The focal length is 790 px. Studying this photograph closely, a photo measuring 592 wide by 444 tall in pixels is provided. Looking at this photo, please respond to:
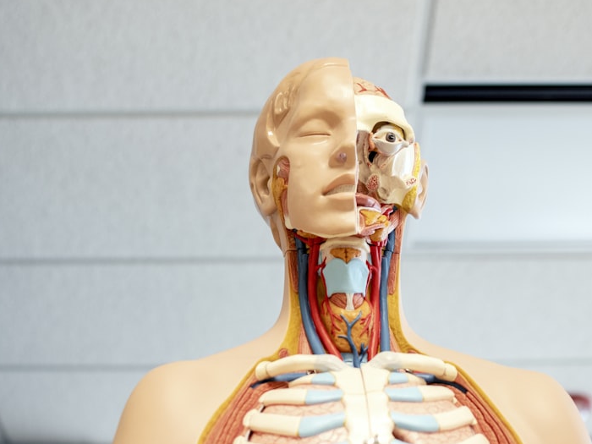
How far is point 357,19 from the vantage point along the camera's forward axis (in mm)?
1733

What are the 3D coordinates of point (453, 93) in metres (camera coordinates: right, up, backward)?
(0.37, 0.30, -1.86)

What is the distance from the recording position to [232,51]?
70.3 inches

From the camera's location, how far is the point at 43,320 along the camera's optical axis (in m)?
2.34

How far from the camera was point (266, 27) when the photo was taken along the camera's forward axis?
1744 mm

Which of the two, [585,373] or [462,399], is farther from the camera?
[585,373]

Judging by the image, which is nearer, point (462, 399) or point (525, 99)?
point (462, 399)

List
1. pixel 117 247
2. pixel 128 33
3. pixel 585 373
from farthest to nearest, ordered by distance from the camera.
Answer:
1. pixel 585 373
2. pixel 117 247
3. pixel 128 33

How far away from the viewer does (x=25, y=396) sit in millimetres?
2591

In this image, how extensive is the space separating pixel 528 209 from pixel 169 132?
0.97 metres

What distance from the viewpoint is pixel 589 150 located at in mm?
2016

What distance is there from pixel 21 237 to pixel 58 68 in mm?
542

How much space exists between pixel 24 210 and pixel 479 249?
123 centimetres

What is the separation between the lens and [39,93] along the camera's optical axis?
1.85 m

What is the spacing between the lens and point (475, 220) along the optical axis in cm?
215

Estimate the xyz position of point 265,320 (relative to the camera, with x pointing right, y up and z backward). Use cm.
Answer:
(-9, -29, -237)

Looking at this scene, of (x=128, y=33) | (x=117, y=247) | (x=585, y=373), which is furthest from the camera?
(x=585, y=373)

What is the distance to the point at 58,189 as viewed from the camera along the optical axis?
203cm

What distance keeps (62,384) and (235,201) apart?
0.96m

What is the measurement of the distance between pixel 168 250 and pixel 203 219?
6.0 inches

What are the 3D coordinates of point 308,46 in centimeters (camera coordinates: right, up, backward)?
(3, 40, -179)

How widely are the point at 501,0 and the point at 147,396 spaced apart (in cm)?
115

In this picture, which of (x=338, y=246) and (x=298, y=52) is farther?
(x=298, y=52)
